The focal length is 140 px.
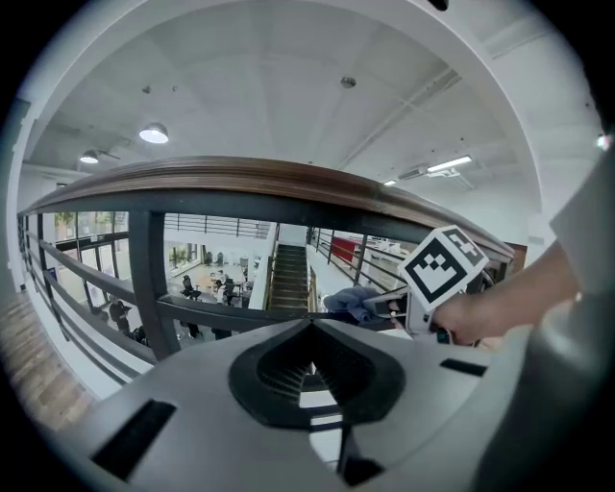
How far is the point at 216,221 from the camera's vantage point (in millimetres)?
6010

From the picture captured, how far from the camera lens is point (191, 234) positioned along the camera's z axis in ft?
18.753

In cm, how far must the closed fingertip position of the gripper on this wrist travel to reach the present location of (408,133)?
434.3

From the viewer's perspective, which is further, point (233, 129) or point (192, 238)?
point (192, 238)

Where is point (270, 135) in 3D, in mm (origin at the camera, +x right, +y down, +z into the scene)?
(-1310, -3649, 3892)

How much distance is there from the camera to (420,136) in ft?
8.059

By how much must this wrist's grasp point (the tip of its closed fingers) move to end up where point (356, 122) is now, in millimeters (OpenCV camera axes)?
(1114, -3205, 2768)

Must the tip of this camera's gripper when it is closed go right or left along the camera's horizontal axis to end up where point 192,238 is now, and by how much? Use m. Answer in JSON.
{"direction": "left", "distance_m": 5.597}

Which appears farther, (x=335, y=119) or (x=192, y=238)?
(x=192, y=238)

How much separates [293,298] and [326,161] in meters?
5.463

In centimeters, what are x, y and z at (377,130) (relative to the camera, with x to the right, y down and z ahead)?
(157.9, -282.8, 273.2)

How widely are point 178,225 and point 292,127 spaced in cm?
671.5

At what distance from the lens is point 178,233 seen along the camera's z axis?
5564 mm

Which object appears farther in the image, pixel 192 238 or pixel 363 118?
pixel 192 238

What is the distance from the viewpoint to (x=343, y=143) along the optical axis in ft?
13.083

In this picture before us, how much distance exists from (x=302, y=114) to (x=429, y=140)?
10.531ft

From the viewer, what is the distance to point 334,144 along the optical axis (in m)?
4.146

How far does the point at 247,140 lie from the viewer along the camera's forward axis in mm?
4169

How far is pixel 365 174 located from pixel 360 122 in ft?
9.877

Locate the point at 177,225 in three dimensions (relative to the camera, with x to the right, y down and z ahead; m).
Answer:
(-6.575, -1.116, 5.596)

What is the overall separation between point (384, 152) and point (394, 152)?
298 millimetres

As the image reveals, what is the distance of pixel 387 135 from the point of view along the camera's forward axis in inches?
114.03

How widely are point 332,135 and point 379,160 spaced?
1.828m

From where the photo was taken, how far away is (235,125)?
3.255m
